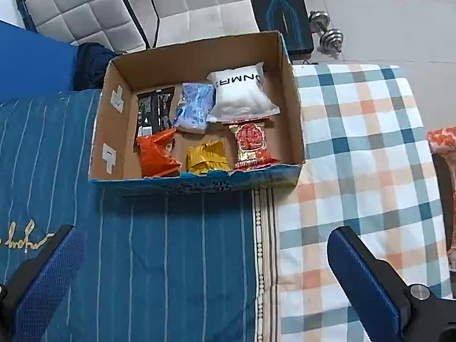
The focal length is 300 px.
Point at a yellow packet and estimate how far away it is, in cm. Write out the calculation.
Position in the image: (205, 157)
Endpoints: (186, 161), (226, 155)
Span in the image = √((226 - 186)² + (161 - 155)²) = 40 px
Real span ≈ 6.9 cm
Depth = focal length × real span / span in the image = 300 × 6.9 / 40 = 51.8 cm
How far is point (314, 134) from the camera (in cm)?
51.6
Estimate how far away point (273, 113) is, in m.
0.510
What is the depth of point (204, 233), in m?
0.486
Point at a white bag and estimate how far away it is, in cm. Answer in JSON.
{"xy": [243, 93], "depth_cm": 51.4}
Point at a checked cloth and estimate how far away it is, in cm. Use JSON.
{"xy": [350, 178], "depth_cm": 46.9}
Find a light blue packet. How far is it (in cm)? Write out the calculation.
Position in the image: (192, 105)
Endpoints: (189, 132), (201, 83)
Span in the image = √((201 - 189)² + (132 - 83)²) = 50 px
Real span ≈ 9.7 cm
Depth = focal length × real span / span in the image = 300 × 9.7 / 50 = 58.2 cm
